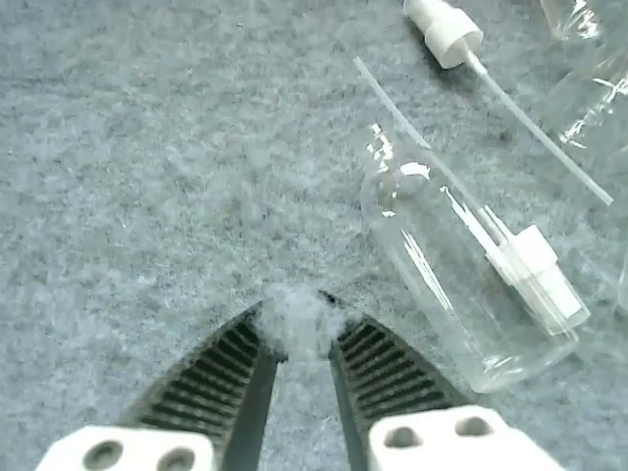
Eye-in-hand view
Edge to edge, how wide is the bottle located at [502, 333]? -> 5.3 cm
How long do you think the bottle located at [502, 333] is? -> 12.3 cm
